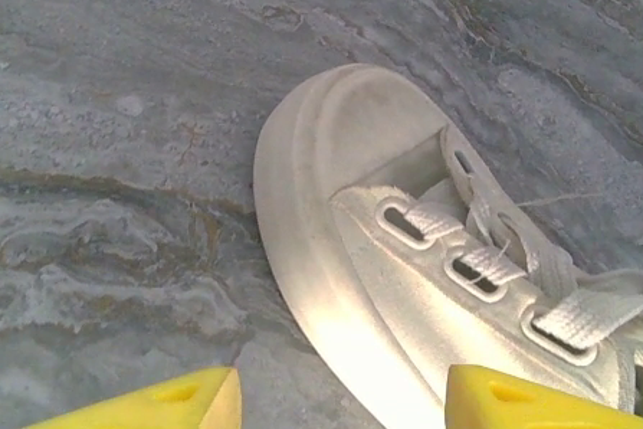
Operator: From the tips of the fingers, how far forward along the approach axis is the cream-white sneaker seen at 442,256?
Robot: About 102 mm
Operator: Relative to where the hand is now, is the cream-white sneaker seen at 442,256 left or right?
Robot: Right
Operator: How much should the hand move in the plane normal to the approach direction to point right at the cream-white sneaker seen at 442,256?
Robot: 36 mm right and 38 mm down
